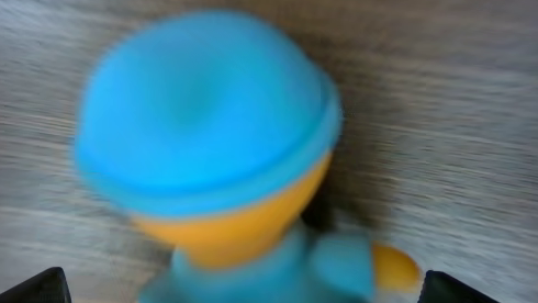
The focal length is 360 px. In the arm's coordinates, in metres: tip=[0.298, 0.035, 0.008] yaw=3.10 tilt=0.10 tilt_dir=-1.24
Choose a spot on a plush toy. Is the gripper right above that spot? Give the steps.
Plush toy: pixel (210, 124)
Going straight down, the gripper lands at: (246, 286)
Gap right in the picture ≈ -0.005 m
Gap up in the picture ≈ 0.050 m
Picture right, in the arm's axes = (cos(yaw), sin(yaw)) = (cos(3.10), sin(3.10)) = (-0.999, 0.042)
Picture up, in the arm's axes = (-sin(yaw), cos(yaw)) = (-0.042, -0.999)
Move = gap right × picture right + gap up × picture up = -0.005 × (-0.999, 0.042) + 0.050 × (-0.042, -0.999) = (0.003, -0.050) m
New position = tip + move = (0.298, 0.035) + (0.003, -0.050) = (0.301, -0.015) m
Distance to move = √(0.003² + (-0.050)²) = 0.050 m
Lined up (within 0.02 m)? 0.050 ≥ 0.02, so no
